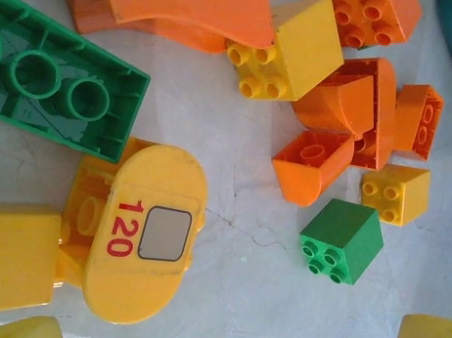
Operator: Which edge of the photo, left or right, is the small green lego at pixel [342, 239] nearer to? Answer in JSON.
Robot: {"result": "right"}
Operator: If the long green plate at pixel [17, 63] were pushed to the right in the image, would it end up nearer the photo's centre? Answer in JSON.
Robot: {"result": "yes"}
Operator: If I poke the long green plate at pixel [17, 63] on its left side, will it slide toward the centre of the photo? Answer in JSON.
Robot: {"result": "yes"}
